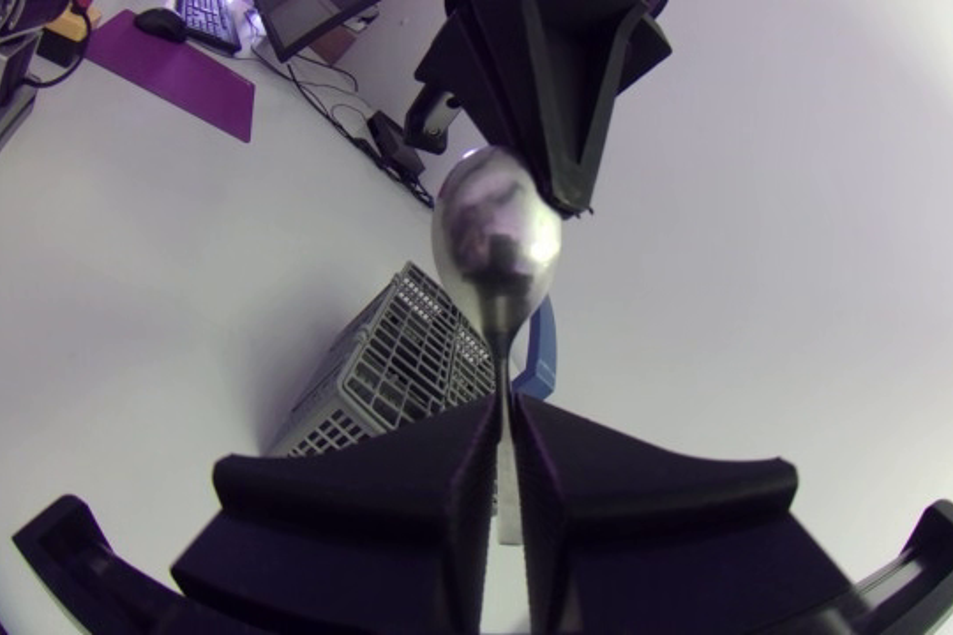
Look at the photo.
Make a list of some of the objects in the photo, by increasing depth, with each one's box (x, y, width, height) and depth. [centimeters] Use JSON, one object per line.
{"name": "blue plastic object", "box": [512, 296, 46, 104], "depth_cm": 20.7}
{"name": "black power adapter", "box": [367, 111, 57, 71], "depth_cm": 99.0}

